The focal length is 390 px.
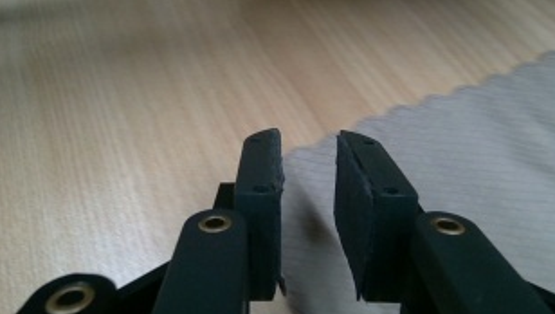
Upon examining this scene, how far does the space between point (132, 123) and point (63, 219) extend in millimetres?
40

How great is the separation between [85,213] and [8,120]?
0.055 m

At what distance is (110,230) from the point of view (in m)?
0.123

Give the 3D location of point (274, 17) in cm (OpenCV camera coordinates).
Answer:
(-0.1, -6.1, 16.9)

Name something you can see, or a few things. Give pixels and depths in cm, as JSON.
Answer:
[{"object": "cloth", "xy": [527, 159], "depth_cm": 13.0}]

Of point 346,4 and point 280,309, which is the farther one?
point 346,4

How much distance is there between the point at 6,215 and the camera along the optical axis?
0.127 m

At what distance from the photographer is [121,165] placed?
135 mm

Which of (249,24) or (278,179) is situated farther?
(249,24)

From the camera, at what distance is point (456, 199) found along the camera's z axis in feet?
0.407

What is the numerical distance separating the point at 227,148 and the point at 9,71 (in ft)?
0.329

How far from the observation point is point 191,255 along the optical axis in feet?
0.204

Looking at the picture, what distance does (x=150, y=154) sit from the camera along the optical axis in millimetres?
136

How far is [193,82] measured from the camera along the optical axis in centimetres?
15.2

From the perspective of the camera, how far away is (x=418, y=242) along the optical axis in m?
0.068

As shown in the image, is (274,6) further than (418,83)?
Yes

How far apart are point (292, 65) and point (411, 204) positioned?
0.096 metres

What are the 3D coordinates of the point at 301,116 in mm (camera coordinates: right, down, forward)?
(9, -15, 142)
